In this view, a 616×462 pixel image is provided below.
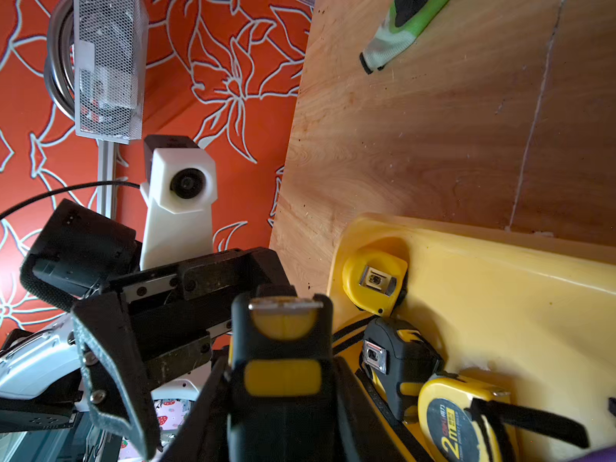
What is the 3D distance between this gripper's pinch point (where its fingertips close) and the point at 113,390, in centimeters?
10.1

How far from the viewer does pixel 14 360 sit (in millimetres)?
283

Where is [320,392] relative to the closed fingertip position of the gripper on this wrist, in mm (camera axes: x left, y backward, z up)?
(-11, 23, 7)

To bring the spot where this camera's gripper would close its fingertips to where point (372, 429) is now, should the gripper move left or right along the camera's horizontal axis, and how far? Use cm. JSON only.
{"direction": "right", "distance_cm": 2.2}

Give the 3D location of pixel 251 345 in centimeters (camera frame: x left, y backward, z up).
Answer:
(1.6, -7.3, -3.0)

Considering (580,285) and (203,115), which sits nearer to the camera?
(580,285)

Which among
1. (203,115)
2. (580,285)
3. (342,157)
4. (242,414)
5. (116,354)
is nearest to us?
(242,414)

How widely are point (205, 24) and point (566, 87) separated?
678 millimetres

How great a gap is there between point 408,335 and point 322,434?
17.1 cm

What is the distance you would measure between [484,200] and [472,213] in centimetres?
1.2

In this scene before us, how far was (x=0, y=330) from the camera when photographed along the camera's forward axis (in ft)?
2.044

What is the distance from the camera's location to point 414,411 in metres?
0.208

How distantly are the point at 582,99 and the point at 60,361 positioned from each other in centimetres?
52.1

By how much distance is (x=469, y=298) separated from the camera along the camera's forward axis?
0.206 meters

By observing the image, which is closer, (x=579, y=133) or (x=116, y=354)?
(x=116, y=354)

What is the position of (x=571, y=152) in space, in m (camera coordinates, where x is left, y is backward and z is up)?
(-0.154, -0.164, 0.043)

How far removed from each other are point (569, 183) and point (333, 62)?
1.391 feet

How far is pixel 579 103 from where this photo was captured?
164 mm

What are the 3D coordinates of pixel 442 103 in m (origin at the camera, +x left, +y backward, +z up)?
(-0.124, -0.250, 0.111)

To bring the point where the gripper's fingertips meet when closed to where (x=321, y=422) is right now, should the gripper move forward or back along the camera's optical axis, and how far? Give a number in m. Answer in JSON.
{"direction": "back", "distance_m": 0.024}

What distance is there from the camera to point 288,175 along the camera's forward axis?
65.3 cm

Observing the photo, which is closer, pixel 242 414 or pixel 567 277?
pixel 242 414

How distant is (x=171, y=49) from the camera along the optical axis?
0.566 m

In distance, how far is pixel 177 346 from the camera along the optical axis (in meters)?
0.161

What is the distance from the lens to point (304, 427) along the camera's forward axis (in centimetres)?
7.1

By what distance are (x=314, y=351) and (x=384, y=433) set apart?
0.92 inches

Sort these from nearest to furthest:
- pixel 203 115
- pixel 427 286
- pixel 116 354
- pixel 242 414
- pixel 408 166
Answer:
1. pixel 242 414
2. pixel 116 354
3. pixel 427 286
4. pixel 408 166
5. pixel 203 115
